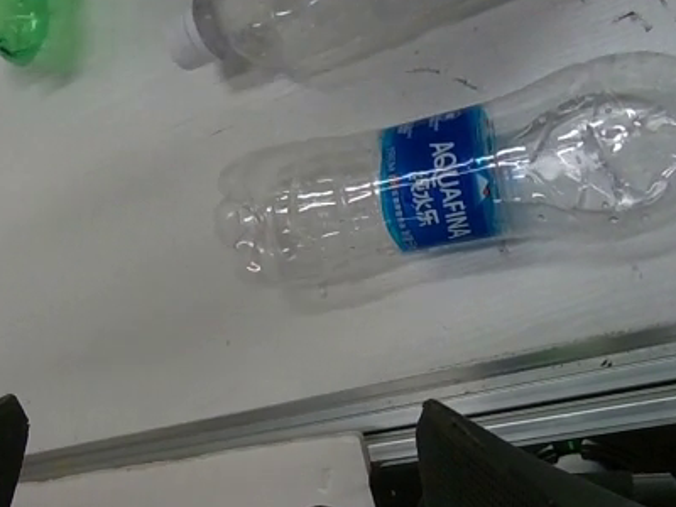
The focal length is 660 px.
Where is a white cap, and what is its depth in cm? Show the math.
Location: (188, 48)
Edges: (176, 23), (199, 66)
Size in pixels = √((199 - 176)² + (66 - 23)²) = 49 px
Actual size ≈ 2.3 cm
Depth = focal length · actual size / size in pixels = 660 · 2.3 / 49 = 31.0 cm
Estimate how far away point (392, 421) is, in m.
0.347
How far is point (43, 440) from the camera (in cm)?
46.6
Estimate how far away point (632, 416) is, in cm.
28.9
